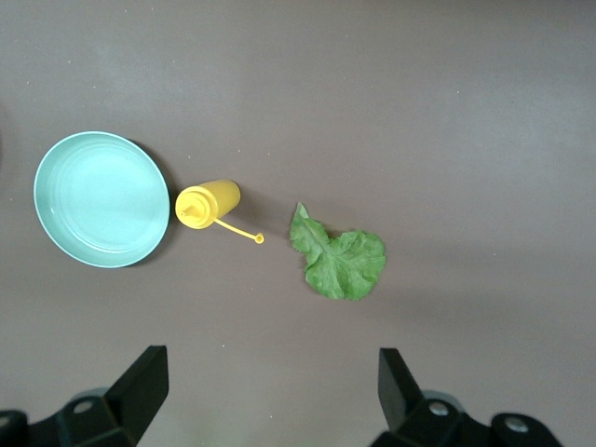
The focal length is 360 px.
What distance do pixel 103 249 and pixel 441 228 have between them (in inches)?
20.18

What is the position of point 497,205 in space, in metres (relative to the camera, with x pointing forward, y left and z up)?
(0.527, -0.290, 0.029)

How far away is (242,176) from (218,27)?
205 mm

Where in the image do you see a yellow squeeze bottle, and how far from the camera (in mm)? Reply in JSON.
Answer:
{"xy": [207, 205], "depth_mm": 388}

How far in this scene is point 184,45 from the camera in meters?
0.495

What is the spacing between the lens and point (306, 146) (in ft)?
1.700

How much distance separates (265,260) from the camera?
1.819ft

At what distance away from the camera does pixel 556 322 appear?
0.561 meters

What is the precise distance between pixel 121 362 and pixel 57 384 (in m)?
0.124

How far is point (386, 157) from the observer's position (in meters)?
0.518

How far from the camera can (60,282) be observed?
0.572 m

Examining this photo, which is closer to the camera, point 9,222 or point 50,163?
point 50,163

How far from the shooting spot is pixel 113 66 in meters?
0.503

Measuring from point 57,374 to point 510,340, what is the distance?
752 millimetres

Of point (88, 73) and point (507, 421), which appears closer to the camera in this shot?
point (507, 421)

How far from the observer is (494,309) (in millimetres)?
559

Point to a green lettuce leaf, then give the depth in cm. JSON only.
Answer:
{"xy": [340, 262], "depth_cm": 53.9}

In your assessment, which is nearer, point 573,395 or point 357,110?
point 357,110

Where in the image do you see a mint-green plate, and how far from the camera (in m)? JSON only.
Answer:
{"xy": [101, 198], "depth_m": 0.537}

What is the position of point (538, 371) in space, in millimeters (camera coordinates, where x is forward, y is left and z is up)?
(578, -386, -237)
